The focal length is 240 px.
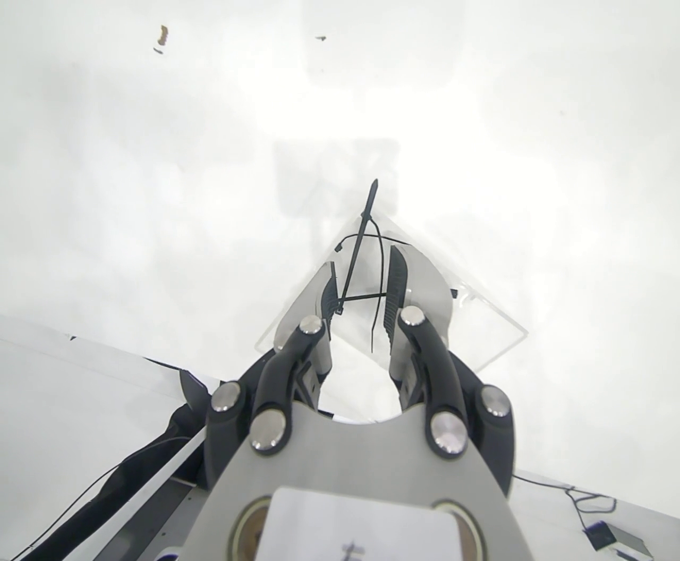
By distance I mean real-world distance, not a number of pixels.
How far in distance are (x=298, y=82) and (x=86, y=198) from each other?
150 mm

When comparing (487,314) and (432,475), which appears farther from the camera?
(487,314)

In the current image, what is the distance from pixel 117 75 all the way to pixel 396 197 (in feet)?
0.52

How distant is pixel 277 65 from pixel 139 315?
0.627ft

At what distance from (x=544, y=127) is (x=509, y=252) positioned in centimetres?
6.3

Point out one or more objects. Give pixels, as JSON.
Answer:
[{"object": "black zip tie", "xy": [366, 212]}]

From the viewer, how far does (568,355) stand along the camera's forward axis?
0.506 feet

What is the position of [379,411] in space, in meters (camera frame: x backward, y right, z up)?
(-0.186, 0.015, -0.118)

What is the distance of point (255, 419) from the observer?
0.06 meters

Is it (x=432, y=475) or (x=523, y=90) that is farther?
(x=523, y=90)

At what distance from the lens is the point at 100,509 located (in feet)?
2.32

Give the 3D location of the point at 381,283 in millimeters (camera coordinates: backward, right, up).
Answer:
(-149, 13, -13)

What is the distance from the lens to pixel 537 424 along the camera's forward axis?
0.18 meters

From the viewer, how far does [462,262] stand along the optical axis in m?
0.14

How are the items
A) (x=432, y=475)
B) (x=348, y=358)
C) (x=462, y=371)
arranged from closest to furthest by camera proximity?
(x=432, y=475)
(x=462, y=371)
(x=348, y=358)

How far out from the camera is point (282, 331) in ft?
0.29

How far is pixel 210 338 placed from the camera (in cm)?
17.5

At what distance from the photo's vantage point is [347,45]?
10.9cm
